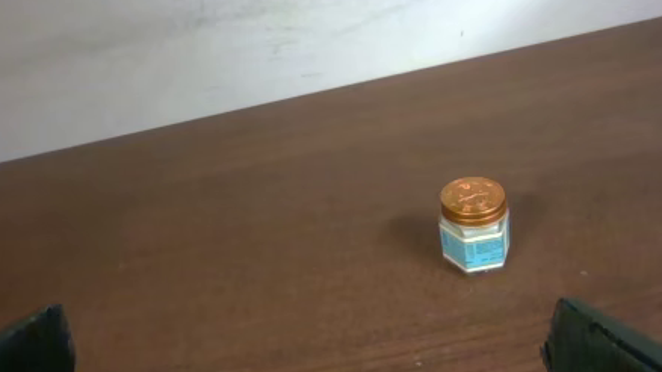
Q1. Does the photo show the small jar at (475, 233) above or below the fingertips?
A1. The small jar at (475, 233) appears above the fingertips in the photo.

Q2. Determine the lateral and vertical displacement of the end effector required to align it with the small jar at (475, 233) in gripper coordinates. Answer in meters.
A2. Shift 0.098 m right and 0.103 m down.

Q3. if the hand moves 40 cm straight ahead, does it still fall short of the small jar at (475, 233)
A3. No.

